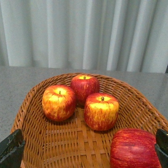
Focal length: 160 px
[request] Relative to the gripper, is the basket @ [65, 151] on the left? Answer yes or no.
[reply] yes
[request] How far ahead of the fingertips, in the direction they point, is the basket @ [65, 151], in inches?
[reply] 4.2
